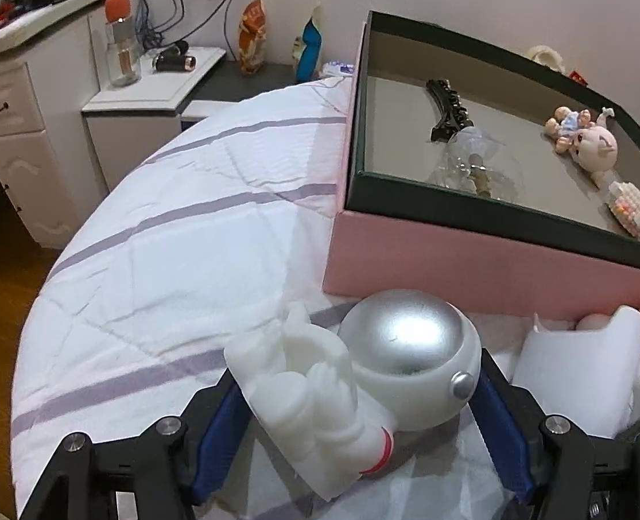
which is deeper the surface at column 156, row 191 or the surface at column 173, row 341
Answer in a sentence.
Of the surface at column 156, row 191 and the surface at column 173, row 341, the camera is farther from the surface at column 156, row 191.

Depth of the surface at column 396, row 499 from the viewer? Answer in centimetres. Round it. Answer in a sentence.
The depth at the surface at column 396, row 499 is 9 cm.

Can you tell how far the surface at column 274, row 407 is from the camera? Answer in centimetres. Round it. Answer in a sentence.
The distance between the lens and the surface at column 274, row 407 is 8 cm.

